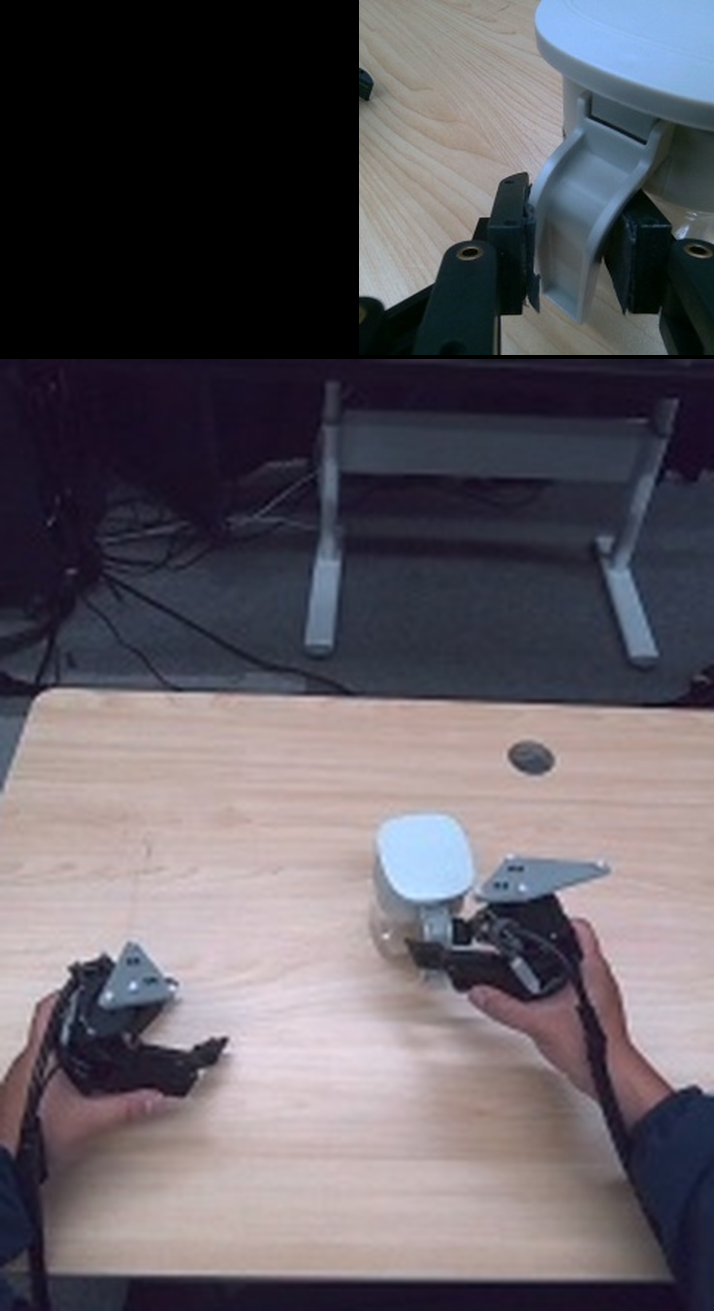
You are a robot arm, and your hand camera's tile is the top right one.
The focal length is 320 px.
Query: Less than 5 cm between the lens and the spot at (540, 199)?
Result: No
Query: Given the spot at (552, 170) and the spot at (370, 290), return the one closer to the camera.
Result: The spot at (552, 170)
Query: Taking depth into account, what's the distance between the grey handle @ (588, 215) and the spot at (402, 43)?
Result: 30.4 cm
